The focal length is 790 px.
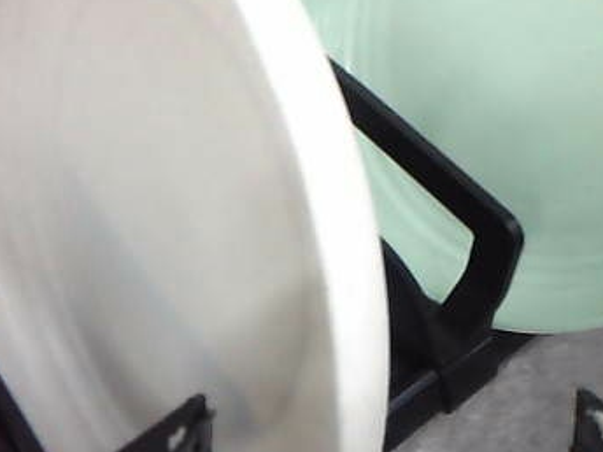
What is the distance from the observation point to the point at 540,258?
268 millimetres

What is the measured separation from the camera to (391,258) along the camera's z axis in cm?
29.1

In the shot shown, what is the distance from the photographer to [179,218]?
0.689 feet

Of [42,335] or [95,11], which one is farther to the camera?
[42,335]

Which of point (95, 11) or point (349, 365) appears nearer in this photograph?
point (349, 365)

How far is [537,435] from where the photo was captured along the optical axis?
273 mm

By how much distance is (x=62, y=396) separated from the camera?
266 mm

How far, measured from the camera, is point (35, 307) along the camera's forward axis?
0.891 feet

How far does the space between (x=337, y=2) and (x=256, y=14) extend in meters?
0.22

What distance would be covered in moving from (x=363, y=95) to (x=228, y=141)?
0.09 m

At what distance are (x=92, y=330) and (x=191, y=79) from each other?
4.03 inches

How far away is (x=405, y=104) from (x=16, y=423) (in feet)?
0.61

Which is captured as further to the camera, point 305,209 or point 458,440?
point 458,440

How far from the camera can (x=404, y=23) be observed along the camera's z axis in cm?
32.0

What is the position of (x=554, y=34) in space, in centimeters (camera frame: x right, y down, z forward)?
(8.8, -6.7, 27.1)

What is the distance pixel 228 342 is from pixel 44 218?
9.1 centimetres

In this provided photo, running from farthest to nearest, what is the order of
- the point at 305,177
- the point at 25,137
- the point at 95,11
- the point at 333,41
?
1. the point at 333,41
2. the point at 25,137
3. the point at 95,11
4. the point at 305,177

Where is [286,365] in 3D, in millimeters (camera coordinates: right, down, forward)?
(-3, 32, 184)

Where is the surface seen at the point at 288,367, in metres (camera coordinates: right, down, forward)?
(-0.003, 0.032, 0.183)

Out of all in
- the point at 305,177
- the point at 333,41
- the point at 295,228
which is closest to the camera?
the point at 305,177

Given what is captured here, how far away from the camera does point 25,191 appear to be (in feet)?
0.87

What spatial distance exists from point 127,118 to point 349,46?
139mm

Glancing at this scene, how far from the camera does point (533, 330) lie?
25.9 centimetres
